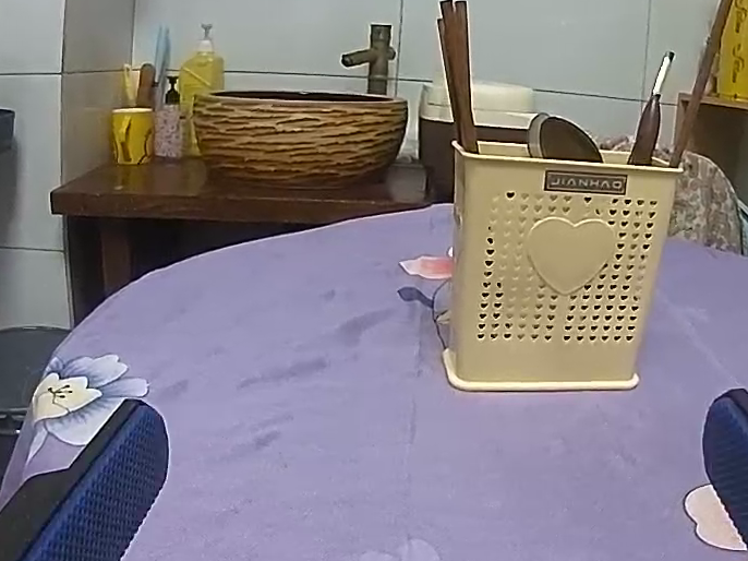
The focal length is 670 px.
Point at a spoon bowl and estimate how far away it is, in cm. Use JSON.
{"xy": [561, 138], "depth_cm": 41.1}
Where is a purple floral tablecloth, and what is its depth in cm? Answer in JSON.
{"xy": [323, 461], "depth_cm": 32.9}
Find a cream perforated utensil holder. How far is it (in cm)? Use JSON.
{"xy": [561, 281], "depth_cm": 41.1}
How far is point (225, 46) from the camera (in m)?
1.35
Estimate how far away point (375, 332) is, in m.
0.50
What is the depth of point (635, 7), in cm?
149.0
